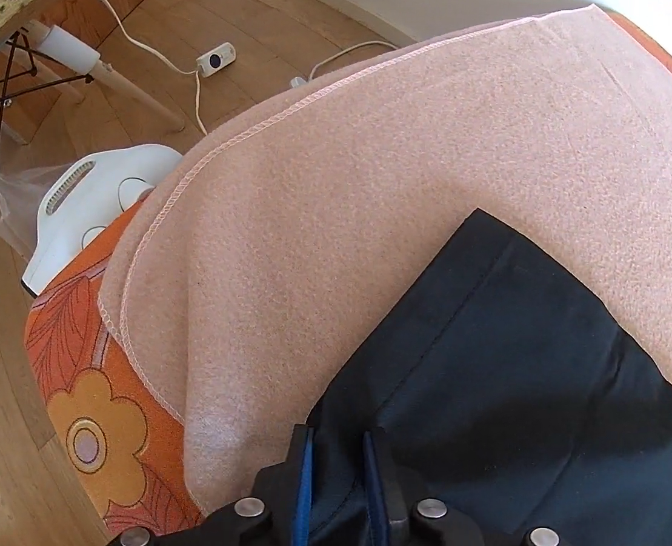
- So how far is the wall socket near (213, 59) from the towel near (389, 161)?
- 63.3 cm
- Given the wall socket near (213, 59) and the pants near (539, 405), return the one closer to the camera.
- The pants
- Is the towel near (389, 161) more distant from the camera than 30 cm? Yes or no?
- No
